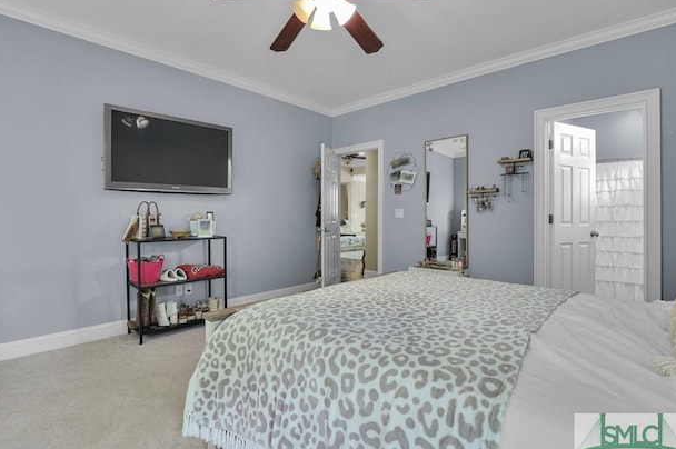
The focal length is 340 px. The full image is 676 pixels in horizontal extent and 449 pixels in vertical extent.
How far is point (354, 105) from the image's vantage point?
4.75m

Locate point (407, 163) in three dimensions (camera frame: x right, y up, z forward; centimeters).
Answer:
(88, 76, 425)

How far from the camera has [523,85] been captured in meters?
3.37

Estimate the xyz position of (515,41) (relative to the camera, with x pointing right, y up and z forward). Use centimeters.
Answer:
(162, 168, 310)

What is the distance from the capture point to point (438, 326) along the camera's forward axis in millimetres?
1293

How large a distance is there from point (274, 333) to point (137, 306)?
249 centimetres

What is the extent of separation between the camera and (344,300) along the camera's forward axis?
1667 millimetres

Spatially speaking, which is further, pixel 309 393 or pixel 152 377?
pixel 152 377

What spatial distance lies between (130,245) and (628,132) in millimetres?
5743

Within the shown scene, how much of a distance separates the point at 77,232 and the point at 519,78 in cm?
437

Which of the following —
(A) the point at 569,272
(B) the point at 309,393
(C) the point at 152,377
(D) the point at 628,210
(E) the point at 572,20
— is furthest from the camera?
(D) the point at 628,210

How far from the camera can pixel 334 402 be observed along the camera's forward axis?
1.08 meters

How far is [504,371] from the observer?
945 millimetres

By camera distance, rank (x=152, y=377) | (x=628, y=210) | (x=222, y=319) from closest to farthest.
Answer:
(x=222, y=319) → (x=152, y=377) → (x=628, y=210)

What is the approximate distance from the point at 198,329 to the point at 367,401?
2.73 m

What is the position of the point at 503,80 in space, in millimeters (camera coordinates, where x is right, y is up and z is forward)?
(1704, 1487, 3494)

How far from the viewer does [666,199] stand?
2.69 metres

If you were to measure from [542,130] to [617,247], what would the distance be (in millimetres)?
2117

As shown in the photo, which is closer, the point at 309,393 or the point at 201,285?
the point at 309,393

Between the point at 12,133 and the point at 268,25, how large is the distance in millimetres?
2169

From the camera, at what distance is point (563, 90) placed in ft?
10.3

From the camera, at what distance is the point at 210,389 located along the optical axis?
1418mm

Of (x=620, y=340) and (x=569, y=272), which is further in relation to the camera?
(x=569, y=272)
